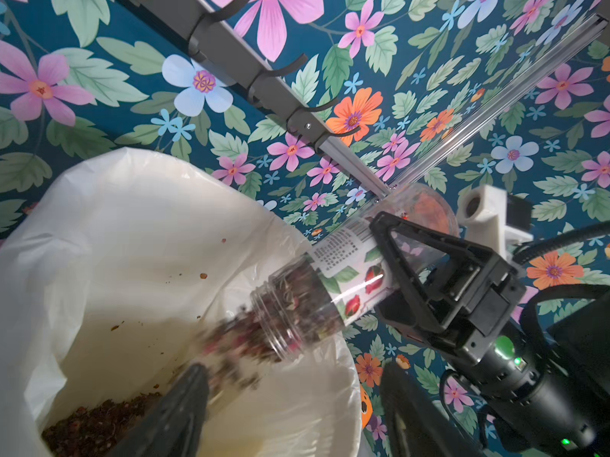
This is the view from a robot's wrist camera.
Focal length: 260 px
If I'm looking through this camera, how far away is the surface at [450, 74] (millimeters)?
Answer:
~477 mm
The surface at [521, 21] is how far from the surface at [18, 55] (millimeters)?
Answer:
~693 mm
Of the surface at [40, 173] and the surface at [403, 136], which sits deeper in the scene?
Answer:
the surface at [403, 136]
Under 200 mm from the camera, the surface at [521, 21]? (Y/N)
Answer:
N
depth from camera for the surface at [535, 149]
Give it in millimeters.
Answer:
~596 mm
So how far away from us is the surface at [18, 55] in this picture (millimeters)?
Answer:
~216 mm
